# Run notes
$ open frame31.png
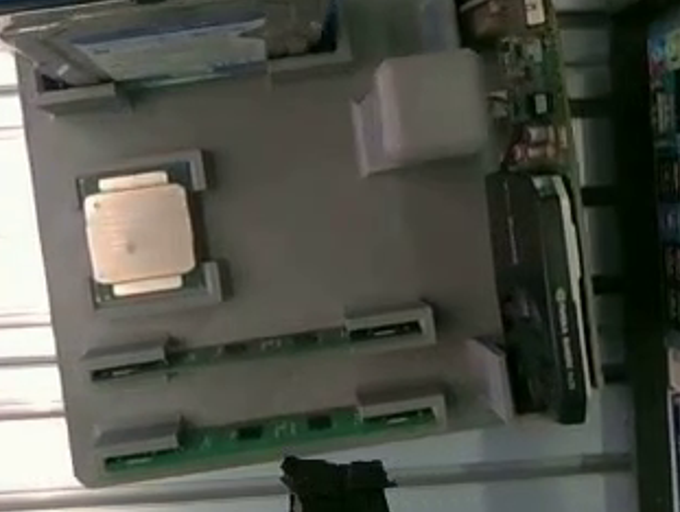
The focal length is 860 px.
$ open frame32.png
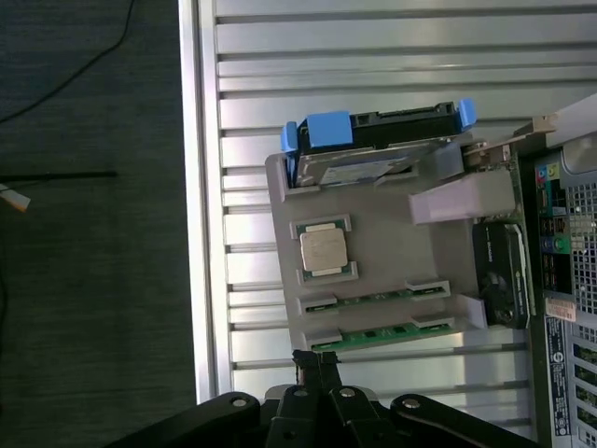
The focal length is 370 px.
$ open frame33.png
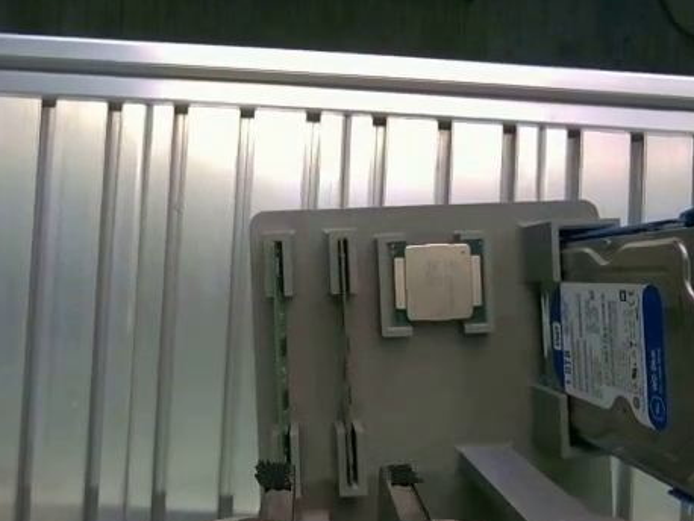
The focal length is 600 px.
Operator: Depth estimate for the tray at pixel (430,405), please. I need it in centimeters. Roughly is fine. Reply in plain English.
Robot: 35 cm, roughly.
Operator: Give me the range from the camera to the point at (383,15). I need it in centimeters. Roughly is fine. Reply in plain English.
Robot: It's 120 cm away.
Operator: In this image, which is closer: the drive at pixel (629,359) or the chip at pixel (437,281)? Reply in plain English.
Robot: The drive sits closer.
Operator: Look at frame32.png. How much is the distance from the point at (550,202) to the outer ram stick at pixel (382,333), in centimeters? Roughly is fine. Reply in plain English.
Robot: Looks like 21 cm.
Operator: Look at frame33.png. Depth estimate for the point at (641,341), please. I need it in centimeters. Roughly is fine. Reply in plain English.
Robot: 26 cm or so.
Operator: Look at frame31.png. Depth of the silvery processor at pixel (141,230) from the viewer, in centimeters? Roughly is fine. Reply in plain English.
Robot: Looks like 36 cm.
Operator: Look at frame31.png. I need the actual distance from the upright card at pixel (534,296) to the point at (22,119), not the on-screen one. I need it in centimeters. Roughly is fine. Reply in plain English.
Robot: Straight line: 22 cm.
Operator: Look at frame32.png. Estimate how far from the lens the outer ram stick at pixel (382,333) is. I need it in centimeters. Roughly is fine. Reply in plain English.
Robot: About 36 cm.
